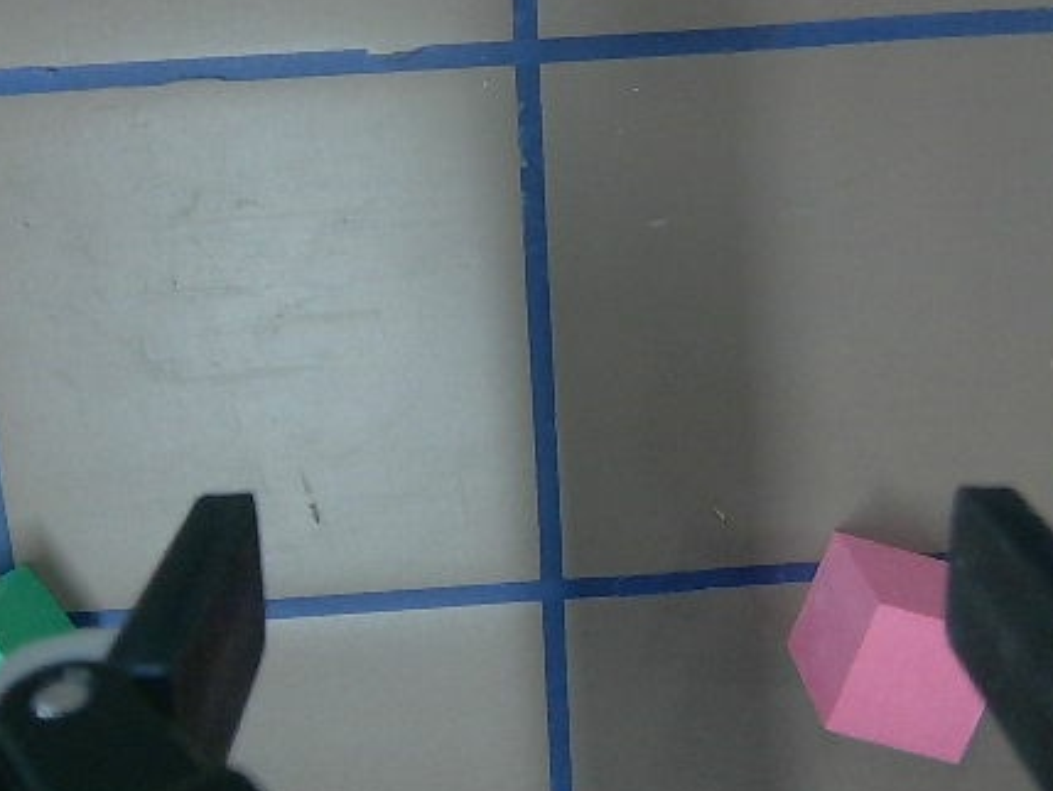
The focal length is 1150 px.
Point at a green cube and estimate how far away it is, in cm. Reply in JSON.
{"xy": [6, 615], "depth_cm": 47.6}
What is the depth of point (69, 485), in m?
0.496
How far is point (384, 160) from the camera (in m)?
0.469
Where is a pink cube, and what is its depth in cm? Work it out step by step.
Position in the image: (884, 679)
Endpoints: (869, 741), (917, 555)
Span in pixels = √((917 - 869)² + (741 - 555)²) = 192 px
True span ≈ 7.9 cm
Distance from the camera = focal length · true span / span in pixels = 1150 · 7.9 / 192 = 47.3 cm
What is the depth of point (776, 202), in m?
0.477
